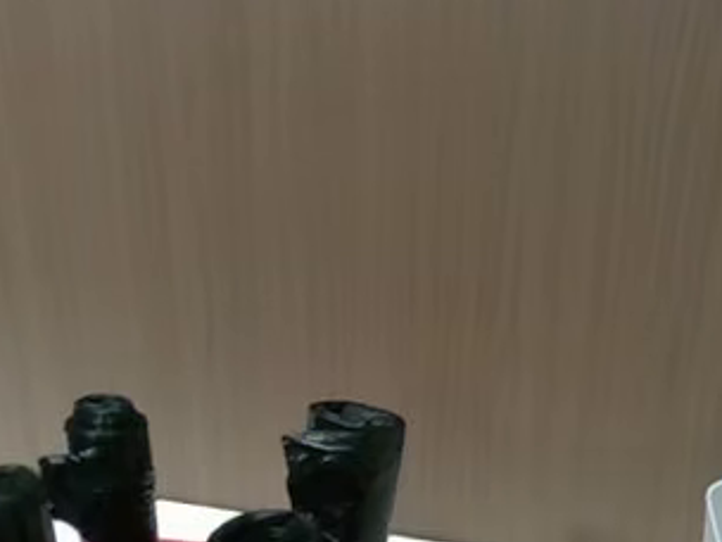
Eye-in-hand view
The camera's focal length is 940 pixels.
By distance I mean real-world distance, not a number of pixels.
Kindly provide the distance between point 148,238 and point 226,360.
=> The actual distance between point 148,238 and point 226,360 is close to 9.8 centimeters.
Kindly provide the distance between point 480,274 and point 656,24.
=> The actual distance between point 480,274 and point 656,24 is close to 16.7 centimeters.
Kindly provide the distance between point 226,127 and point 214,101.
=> The actual distance between point 226,127 and point 214,101 is close to 1.7 centimeters.
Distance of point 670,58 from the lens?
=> The camera is separated from point 670,58 by 52.2 centimeters.
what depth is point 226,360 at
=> Point 226,360 lies at roughly 64.5 centimeters from the camera.
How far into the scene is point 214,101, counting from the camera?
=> Seen from the camera, point 214,101 lies at a depth of 60.3 centimeters.
